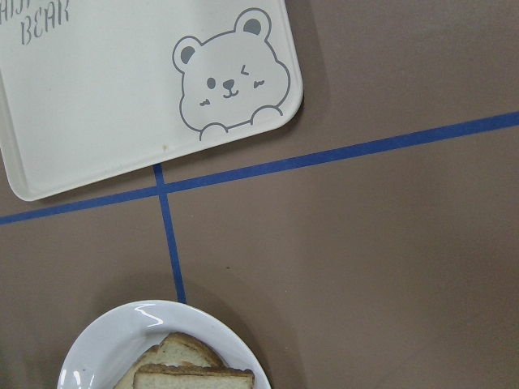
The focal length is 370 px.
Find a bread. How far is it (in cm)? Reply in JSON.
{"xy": [150, 376], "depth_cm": 35.0}
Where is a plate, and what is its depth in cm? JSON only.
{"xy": [105, 350], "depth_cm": 41.1}
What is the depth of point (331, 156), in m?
0.323
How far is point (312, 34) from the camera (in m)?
0.319
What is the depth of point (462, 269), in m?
0.294
